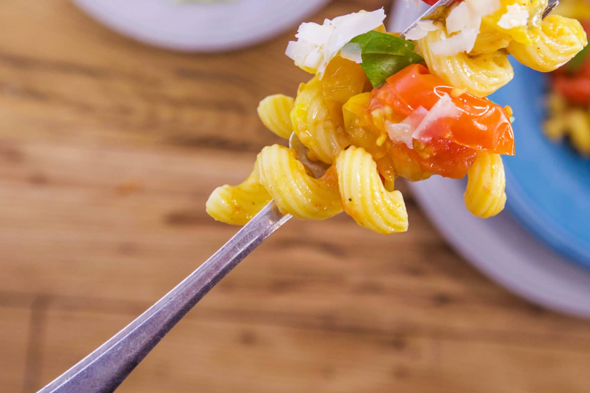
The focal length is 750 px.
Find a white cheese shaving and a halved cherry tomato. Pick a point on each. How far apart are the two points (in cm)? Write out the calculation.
White cheese shaving: pixel (329, 38), depth ≈ 17.3 cm
Halved cherry tomato: pixel (451, 129), depth ≈ 16.9 cm
Gap in the image plane ≈ 3.5 cm
Depth gap = 17.3 − 16.9 = 0.4 cm
Distance = √(gap in the image plane² + depth gap²) = √(3.5² + 0.4²) = 3.5 cm
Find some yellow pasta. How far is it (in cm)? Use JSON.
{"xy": [467, 67], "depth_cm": 17.2}
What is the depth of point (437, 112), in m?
0.167
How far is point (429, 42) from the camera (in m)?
0.173
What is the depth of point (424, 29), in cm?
17.2
